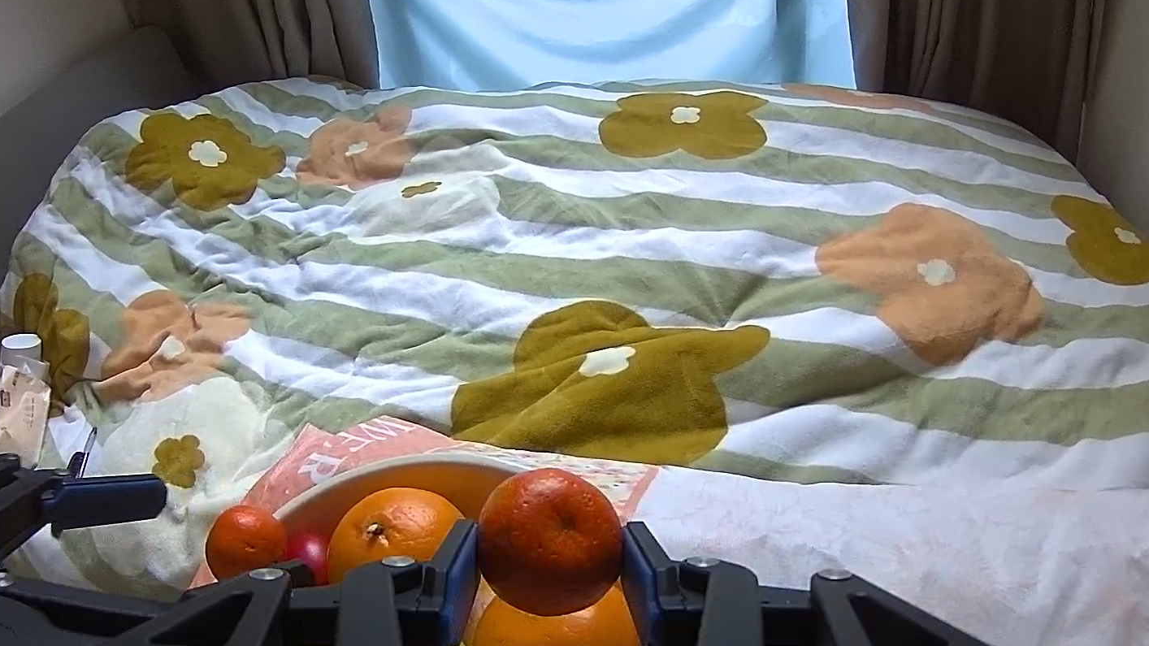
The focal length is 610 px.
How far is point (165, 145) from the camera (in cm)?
89.2
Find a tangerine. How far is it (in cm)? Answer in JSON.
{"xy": [246, 539], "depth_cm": 21.1}
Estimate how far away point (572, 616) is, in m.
0.186
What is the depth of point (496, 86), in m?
1.348
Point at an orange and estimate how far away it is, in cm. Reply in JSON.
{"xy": [548, 531], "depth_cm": 12.5}
